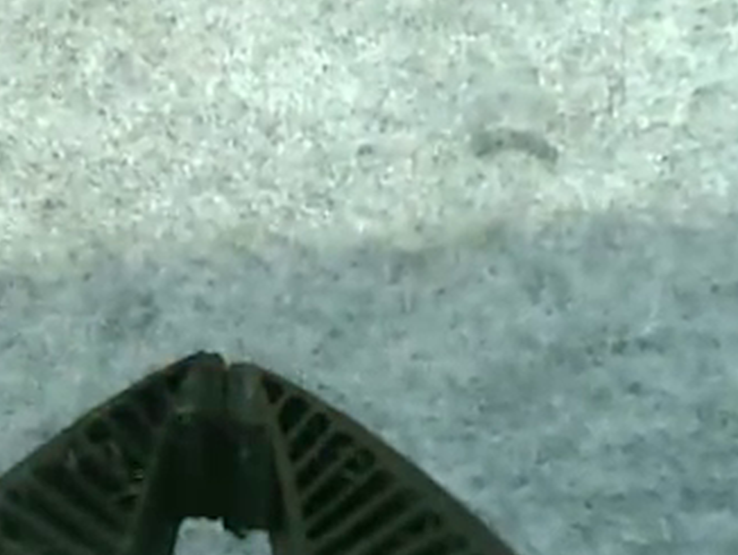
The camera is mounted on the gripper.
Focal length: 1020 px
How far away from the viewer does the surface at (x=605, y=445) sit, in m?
About 0.148 meters
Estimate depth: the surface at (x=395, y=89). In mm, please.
About 160 millimeters
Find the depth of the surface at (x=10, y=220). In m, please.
About 0.156 meters
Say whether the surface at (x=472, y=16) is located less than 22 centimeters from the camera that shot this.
Yep
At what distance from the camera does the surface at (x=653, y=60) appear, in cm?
About 16.0 centimeters
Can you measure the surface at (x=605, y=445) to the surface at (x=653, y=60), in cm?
About 5.9 centimeters
